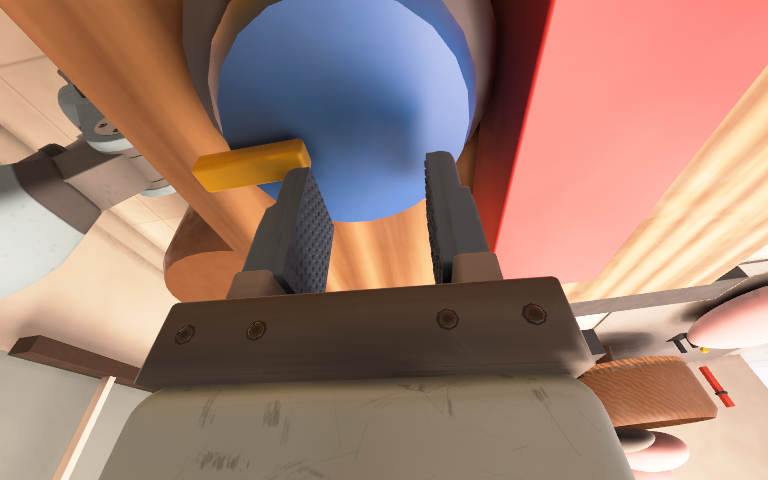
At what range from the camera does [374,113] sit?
0.125 m

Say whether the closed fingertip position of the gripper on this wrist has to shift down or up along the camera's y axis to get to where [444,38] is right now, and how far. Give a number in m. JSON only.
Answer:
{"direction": "up", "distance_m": 0.053}

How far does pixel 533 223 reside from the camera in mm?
191

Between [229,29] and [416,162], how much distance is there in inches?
3.57

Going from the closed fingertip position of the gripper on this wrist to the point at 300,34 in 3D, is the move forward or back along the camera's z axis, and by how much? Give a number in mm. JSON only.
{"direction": "back", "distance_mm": 29}

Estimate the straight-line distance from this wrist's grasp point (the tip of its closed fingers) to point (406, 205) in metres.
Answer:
0.043

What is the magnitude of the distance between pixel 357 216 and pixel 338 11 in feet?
0.324

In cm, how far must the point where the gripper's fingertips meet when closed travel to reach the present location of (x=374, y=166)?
2.4

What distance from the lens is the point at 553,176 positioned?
0.161 metres

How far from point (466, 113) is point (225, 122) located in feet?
0.340

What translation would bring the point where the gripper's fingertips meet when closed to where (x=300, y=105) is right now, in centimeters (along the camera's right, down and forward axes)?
(-3.0, -3.5, -1.0)

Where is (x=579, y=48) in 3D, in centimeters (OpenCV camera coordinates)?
(7.5, -7.3, 11.1)

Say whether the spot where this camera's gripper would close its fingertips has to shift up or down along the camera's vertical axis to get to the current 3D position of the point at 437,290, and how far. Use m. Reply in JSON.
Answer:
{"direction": "down", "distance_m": 0.032}

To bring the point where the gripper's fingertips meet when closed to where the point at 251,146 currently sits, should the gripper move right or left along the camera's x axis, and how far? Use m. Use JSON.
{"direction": "left", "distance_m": 0.056}

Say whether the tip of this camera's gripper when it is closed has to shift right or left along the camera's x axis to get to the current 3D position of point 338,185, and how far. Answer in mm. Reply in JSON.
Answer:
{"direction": "left", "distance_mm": 20}

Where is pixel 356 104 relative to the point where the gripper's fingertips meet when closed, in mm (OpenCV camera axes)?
(-7, -36, -8)

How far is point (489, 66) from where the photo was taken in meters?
0.150

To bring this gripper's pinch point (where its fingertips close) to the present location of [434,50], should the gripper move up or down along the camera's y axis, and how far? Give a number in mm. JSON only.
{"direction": "up", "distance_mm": 50}

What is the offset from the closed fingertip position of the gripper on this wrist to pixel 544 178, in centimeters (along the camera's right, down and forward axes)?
(9.3, -1.4, 3.2)

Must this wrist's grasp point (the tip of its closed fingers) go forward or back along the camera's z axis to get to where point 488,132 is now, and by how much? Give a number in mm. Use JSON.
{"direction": "forward", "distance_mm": 53}
